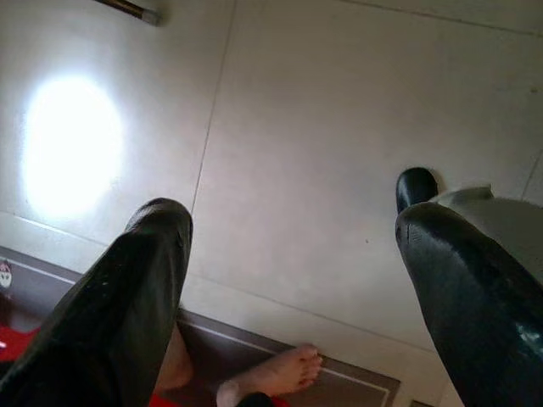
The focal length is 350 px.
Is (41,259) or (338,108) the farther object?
(41,259)

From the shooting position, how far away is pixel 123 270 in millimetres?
63

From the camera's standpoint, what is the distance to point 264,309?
2.250 ft

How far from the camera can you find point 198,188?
667 millimetres

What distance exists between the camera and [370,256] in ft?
2.057

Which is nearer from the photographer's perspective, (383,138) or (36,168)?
(383,138)

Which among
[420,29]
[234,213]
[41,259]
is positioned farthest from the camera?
[41,259]

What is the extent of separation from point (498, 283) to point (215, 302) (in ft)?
2.260

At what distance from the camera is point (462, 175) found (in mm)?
580

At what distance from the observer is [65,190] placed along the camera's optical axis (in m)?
0.728

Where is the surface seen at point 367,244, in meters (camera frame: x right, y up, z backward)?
(0.170, -0.077, -0.624)

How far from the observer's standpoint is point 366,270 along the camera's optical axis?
633 mm

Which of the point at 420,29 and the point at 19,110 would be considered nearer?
the point at 420,29

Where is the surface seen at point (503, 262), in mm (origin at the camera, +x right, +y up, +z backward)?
(44, -12, -65)

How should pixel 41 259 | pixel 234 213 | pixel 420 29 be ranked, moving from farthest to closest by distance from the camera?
pixel 41 259, pixel 234 213, pixel 420 29

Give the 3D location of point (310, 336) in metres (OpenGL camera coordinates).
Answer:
(0.070, -0.265, -0.677)

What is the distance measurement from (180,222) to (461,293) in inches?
2.67

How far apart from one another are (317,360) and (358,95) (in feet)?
1.651

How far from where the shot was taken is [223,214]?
667 millimetres

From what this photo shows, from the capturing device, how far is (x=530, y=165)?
0.561 m

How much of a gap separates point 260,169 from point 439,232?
0.564 metres

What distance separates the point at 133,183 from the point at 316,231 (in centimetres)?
37.8

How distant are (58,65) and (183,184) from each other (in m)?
0.344
